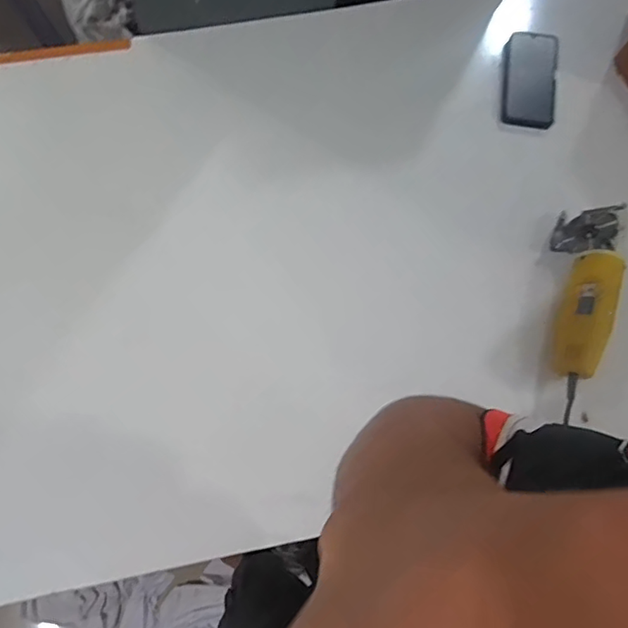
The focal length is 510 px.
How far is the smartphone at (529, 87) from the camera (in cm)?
80.0
